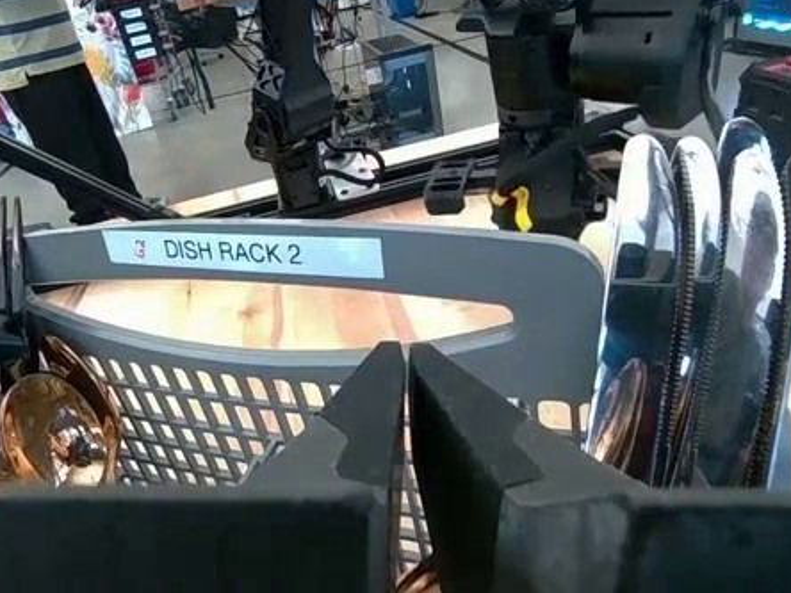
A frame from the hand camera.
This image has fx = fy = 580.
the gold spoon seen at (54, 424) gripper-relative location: 125 mm to the left, 77 mm down, 89 mm forward
